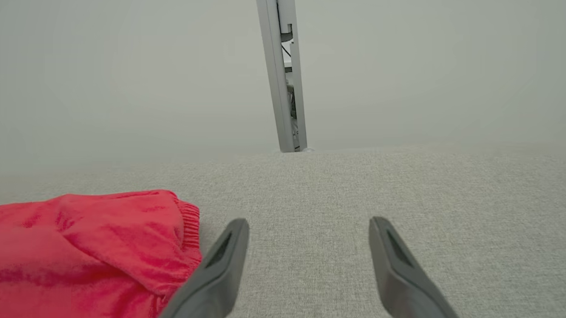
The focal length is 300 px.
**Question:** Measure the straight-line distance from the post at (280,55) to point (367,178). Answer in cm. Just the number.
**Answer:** 41.9

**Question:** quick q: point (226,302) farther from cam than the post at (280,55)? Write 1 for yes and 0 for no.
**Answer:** 0

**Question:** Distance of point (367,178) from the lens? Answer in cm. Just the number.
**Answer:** 32.6

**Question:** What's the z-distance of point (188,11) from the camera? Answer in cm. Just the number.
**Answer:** 63.9

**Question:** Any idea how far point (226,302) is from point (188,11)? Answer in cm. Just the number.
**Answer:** 67.0

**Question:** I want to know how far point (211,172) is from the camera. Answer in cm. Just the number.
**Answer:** 38.2

